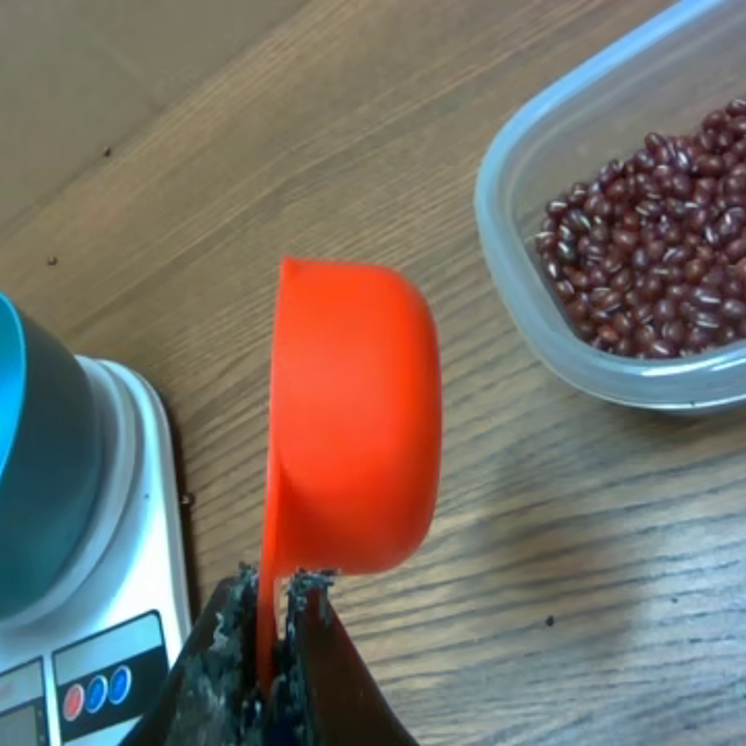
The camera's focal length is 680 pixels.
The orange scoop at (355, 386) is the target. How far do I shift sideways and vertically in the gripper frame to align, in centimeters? right 1.0 centimeters, then up 3.0 centimeters
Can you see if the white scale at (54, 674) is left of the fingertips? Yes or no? yes
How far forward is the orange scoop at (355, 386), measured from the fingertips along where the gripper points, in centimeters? 1.3 centimeters
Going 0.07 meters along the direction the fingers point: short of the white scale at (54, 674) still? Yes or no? yes
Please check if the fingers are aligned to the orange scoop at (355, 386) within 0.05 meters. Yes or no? yes
